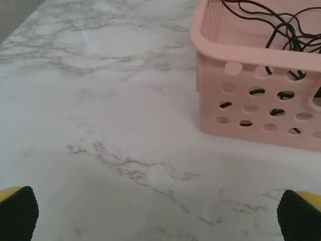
Can you tell me which is farther away, the pink basket at [260, 100] or pixel [262, 141]? Reply in plain English.
It would be pixel [262, 141].
Order pixel [300, 116] and pixel [122, 30] by distance to the camera: which is closest? Reply in plain English.
Pixel [300, 116] is closer to the camera.
Distance of pixel [189, 16] from the lens? Reply in plain English.
Roughly 286 mm from the viewpoint.
dist the pink basket at [260, 100] to pixel [189, 16]? Reply in plain English.
About 183 mm apart.
Depth of pixel [104, 40] from the viewer? Reply in plain English.
It's about 269 mm away.
Depth of pixel [268, 24] from the viewer? Reply in plain English.
It's about 258 mm away.
How far is pixel [264, 160] from me, looking through this camera? Reply in plain English.
The depth is 170 mm.
